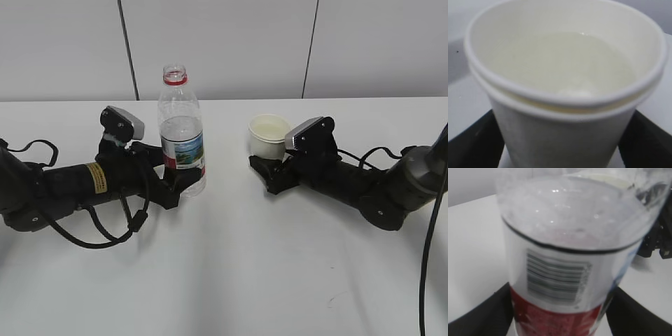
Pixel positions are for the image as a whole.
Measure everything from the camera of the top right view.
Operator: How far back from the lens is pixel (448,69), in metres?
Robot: Roughly 0.196 metres.
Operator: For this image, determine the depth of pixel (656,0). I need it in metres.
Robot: Its depth is about 0.279 metres.
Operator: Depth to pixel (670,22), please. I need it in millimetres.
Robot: Estimated at 281 millimetres.
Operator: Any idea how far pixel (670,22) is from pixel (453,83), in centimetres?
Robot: The distance is about 27.1 centimetres.
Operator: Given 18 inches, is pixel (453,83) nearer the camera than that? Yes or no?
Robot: yes
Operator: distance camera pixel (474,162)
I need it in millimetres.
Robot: 82 millimetres.
